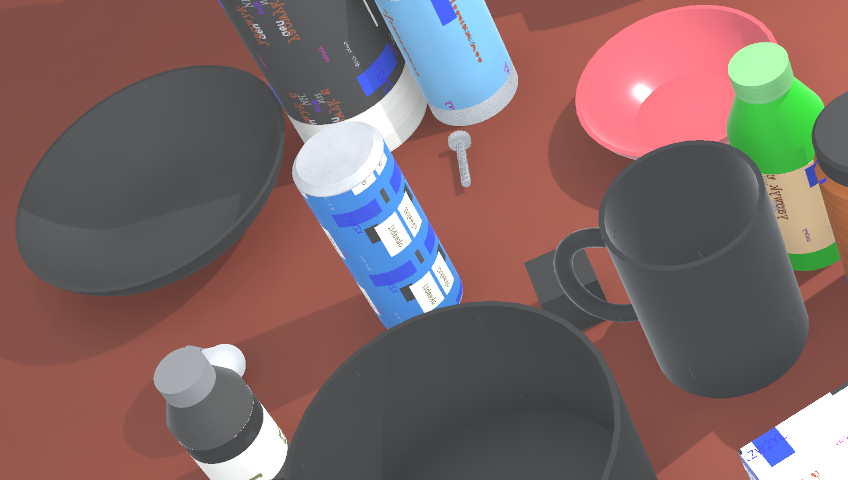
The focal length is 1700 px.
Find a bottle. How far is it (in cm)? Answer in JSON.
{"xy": [782, 148], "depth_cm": 84.8}
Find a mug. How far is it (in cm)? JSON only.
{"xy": [708, 302], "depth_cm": 82.4}
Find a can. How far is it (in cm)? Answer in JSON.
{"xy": [375, 222], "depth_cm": 91.4}
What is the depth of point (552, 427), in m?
0.905
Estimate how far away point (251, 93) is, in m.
1.133
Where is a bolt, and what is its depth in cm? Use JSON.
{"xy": [460, 147], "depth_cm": 106.2}
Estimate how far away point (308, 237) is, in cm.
107.4
